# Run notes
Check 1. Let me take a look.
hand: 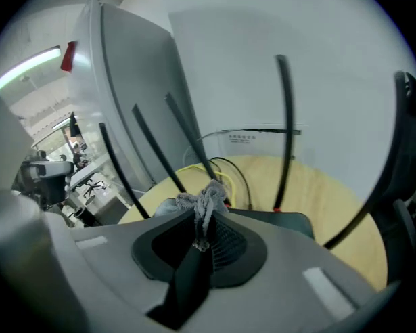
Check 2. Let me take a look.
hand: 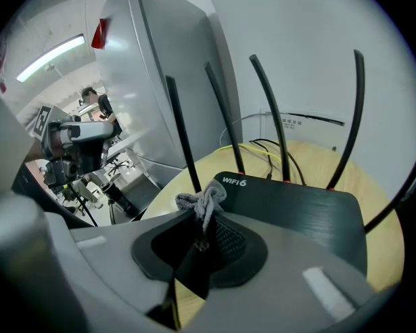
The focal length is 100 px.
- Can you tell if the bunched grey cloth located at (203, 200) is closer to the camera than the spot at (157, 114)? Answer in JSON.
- {"estimate": true}
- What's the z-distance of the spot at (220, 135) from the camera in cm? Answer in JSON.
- {"estimate_cm": 57.7}
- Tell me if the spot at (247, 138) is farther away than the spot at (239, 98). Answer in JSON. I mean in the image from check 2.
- {"estimate": true}
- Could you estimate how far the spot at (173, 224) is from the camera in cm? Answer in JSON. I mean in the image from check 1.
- {"estimate_cm": 7.1}
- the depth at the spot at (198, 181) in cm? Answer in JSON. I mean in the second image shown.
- {"estimate_cm": 16.4}
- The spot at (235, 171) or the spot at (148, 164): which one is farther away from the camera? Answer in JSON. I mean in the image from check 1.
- {"estimate": "spot at (148, 164)"}
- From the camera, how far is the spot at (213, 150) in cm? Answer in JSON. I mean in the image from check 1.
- {"estimate_cm": 47.6}
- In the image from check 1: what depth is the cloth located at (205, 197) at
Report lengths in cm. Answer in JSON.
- {"estimate_cm": 10.9}
